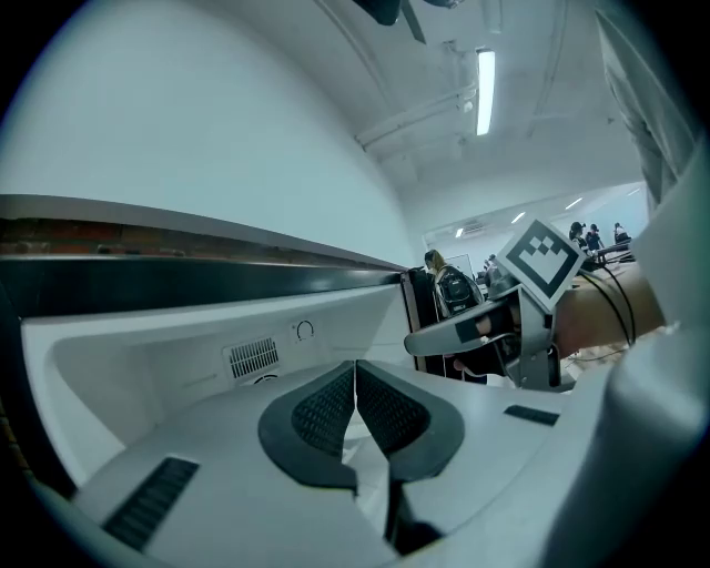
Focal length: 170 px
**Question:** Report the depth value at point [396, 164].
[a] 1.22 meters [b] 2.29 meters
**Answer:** b

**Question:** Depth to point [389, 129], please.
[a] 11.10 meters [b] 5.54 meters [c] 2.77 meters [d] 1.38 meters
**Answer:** d

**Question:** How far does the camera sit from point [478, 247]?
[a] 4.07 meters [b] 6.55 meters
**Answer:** a

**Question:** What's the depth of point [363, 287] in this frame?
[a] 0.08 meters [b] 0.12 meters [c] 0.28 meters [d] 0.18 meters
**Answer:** d

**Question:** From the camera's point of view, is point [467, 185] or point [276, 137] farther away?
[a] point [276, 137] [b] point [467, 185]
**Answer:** b

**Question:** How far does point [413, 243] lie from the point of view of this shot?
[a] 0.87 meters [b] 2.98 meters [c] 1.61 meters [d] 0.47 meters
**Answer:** b

